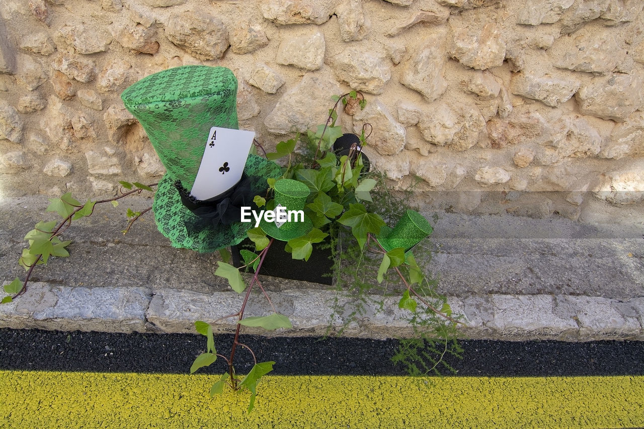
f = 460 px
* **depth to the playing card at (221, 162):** 58 cm
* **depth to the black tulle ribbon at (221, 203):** 59 cm
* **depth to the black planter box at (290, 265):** 71 cm
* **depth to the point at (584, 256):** 84 cm
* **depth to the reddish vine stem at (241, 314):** 56 cm
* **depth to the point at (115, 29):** 75 cm
